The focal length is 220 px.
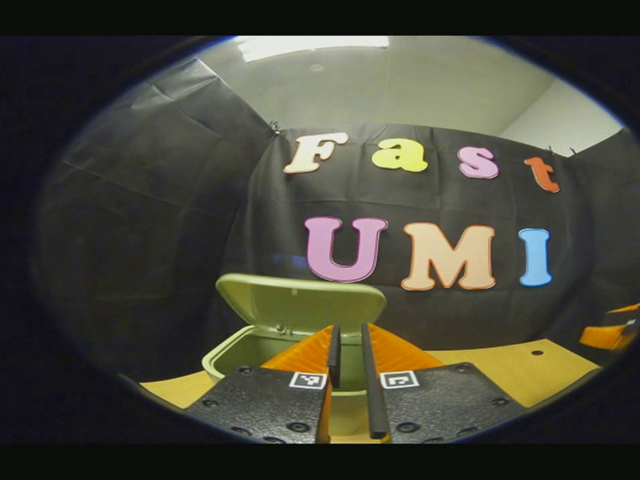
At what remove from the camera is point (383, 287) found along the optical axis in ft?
2.36

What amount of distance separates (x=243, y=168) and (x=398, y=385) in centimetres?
109.9

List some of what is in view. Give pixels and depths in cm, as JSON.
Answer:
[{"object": "bin", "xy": [229, 353], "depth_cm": 24.6}]

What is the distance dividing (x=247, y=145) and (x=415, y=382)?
117.4 cm

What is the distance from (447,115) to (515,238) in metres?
1.66

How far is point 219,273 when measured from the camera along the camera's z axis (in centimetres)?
87.4

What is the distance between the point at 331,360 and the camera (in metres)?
0.09

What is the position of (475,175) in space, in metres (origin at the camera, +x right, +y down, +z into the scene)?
(0.630, -0.312, 0.657)

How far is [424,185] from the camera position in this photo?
28.89 inches

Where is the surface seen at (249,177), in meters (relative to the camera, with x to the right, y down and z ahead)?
(-0.377, -0.365, 1.019)

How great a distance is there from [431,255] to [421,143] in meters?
0.62

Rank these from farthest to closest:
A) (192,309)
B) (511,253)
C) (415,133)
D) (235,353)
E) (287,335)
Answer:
(415,133) > (192,309) > (511,253) > (287,335) > (235,353)

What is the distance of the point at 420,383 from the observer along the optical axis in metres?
0.06

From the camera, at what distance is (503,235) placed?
0.55m

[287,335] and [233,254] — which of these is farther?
[233,254]

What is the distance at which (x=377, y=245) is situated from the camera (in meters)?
0.73

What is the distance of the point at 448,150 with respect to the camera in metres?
0.74

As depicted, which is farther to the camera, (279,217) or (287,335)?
(279,217)
